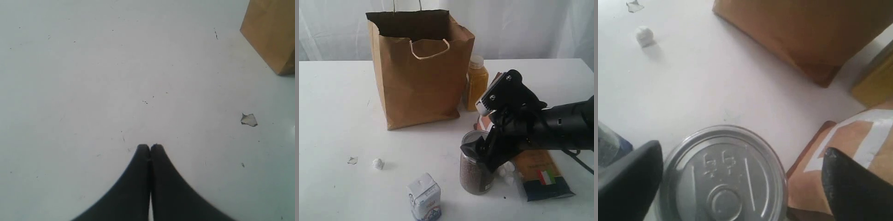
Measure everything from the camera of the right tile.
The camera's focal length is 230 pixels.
**Is the silver pull-tab lid at pixel <724, 177> on the gripper's right or left side? Format: JSON**
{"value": "left"}

**How far is the silver pull-tab lid at pixel <724, 177> from the tool's pointing line, up or down, in the wrist camera image, in mm? Format: JSON Count down as positive.**
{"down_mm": 13}

**Checking: how far is the silver pull-tab lid at pixel <724, 177> from my camera right now, in mm? Format: JSON**
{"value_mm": 127}

